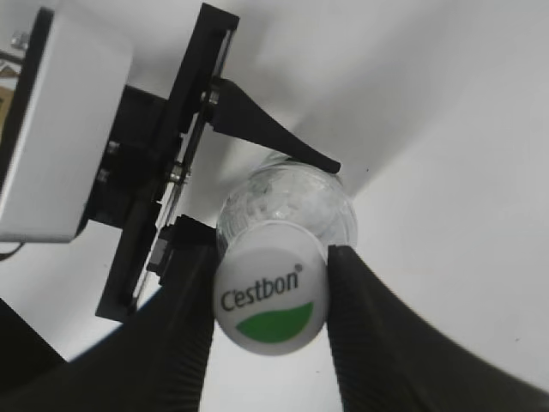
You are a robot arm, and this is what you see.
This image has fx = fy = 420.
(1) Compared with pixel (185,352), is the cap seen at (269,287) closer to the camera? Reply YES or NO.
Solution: NO
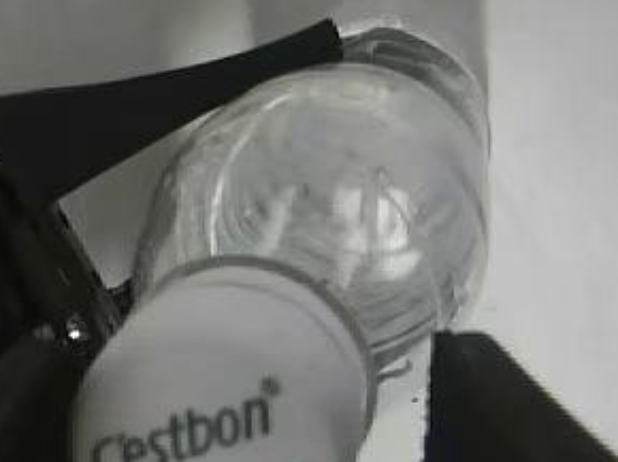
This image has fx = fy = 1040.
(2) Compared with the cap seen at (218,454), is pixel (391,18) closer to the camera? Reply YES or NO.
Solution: NO
